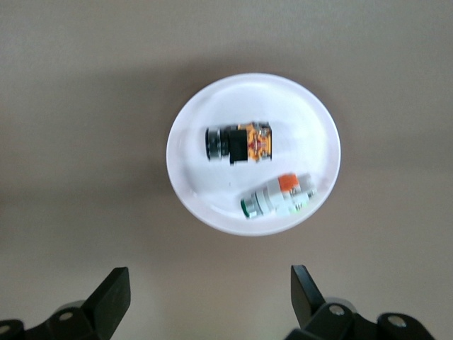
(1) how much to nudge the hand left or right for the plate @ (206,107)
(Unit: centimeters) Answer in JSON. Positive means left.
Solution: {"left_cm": 1.0}
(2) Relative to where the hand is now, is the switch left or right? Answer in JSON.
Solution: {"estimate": "right"}
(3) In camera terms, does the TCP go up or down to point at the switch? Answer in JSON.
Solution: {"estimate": "up"}
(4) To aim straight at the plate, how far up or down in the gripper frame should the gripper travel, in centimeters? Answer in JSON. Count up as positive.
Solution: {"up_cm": 11.1}
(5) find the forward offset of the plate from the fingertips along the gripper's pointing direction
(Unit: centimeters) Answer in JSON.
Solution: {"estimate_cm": 13.2}
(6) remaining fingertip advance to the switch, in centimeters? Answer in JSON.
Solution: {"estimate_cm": 11.7}
